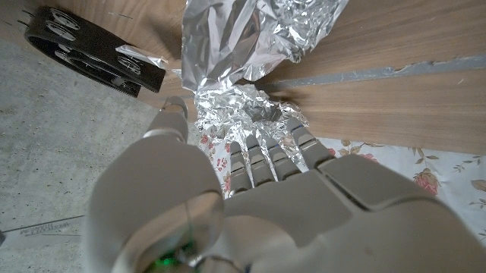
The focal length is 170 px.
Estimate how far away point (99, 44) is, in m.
0.274
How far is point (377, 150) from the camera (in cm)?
39.0
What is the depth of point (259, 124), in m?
0.312
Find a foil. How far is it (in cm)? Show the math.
Location: (244, 34)
Edges: (182, 45), (315, 45)
Apparent size = 315 − 182 = 133 px
True size ≈ 11.4 cm
Distance = focal length × true size ÷ apparent size = 170 × 11.4 ÷ 133 = 14.6 cm
